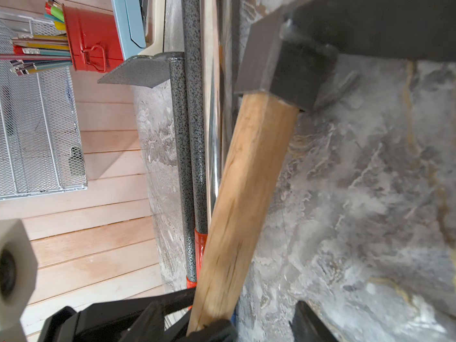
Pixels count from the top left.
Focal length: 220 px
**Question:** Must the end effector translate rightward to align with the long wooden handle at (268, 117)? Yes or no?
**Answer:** yes

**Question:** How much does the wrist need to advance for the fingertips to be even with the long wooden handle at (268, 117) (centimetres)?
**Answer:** about 2.8 cm

